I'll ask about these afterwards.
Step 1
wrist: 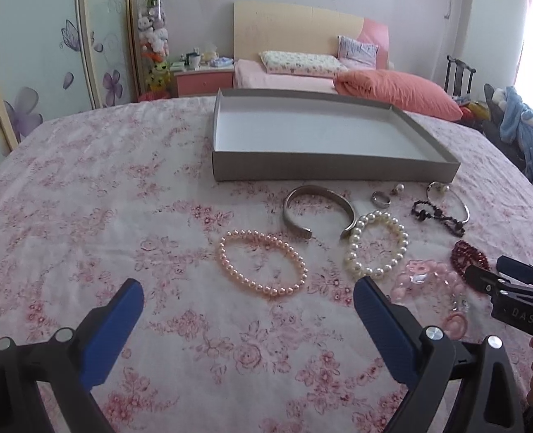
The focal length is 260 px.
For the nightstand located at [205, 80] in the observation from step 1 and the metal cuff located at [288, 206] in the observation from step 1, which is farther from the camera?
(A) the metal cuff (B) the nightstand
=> B
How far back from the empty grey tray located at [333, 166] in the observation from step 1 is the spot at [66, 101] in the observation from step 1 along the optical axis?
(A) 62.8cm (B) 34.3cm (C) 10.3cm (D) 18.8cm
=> A
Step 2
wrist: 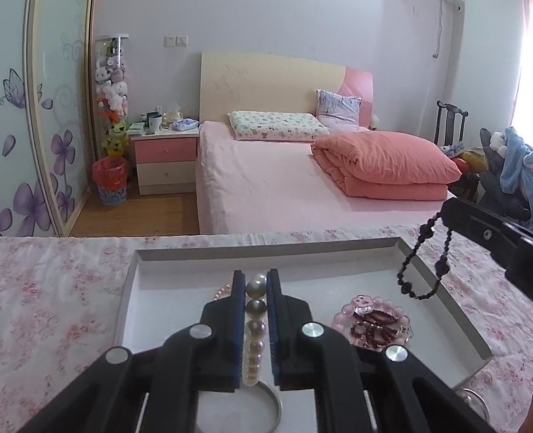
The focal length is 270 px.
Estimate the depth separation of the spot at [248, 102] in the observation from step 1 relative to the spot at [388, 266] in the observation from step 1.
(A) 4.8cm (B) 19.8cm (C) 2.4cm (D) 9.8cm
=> B
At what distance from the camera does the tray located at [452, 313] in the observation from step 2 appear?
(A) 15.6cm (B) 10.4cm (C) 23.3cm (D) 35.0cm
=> C
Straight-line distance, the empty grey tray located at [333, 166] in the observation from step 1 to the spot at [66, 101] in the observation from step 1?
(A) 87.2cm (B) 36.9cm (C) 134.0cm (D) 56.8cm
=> C
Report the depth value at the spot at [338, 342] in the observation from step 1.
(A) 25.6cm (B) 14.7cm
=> B
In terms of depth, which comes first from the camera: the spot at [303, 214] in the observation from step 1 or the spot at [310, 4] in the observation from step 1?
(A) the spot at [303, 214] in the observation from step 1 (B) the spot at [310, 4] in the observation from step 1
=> A
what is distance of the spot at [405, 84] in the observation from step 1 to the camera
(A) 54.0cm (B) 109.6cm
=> B
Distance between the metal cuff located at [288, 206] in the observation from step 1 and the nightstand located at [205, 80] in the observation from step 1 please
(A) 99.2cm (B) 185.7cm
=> B
